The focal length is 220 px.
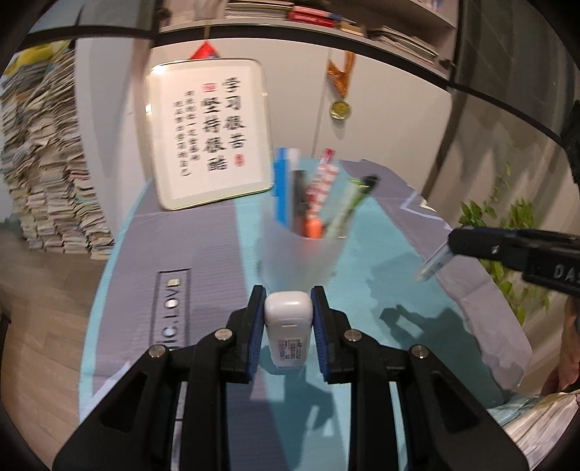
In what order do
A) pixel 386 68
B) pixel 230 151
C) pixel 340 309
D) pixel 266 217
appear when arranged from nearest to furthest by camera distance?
1. pixel 266 217
2. pixel 340 309
3. pixel 230 151
4. pixel 386 68

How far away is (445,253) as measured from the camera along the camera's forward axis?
0.136m

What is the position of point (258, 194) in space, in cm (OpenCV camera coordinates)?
(-5.4, -7.1, 36.4)

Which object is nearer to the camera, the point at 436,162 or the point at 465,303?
the point at 465,303

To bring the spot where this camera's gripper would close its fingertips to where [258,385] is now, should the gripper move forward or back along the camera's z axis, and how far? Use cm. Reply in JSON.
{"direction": "forward", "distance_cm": 2.0}

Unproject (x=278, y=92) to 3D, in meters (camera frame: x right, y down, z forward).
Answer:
(-0.035, -0.412, 0.538)

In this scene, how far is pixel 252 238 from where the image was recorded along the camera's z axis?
0.935 feet

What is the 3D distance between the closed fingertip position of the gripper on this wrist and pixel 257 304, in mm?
35

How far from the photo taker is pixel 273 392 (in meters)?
0.147

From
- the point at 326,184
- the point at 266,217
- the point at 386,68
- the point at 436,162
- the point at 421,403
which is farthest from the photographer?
the point at 436,162

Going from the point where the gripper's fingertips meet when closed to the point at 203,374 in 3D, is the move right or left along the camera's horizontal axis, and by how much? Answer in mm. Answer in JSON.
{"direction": "left", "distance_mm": 27}

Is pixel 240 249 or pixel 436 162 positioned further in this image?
pixel 436 162

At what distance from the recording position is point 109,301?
0.176 m

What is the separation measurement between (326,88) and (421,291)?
23.47 inches

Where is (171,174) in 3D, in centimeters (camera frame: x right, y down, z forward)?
(-17.7, -9.2, 28.7)

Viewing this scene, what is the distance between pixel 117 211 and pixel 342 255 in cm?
77.5

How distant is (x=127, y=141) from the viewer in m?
0.473

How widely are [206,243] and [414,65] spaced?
0.853m

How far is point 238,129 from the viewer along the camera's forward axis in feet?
1.041

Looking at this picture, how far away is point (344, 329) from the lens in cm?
8.5

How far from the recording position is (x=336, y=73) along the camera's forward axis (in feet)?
1.674

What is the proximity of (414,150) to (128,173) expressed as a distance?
102.2cm

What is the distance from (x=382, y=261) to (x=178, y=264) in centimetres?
25.8

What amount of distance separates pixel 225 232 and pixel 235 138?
0.499 feet

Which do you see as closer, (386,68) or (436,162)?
(386,68)

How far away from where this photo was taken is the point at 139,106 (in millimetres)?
439

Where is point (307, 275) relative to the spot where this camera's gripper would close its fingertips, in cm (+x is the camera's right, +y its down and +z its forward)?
(1.4, -0.3, 5.2)
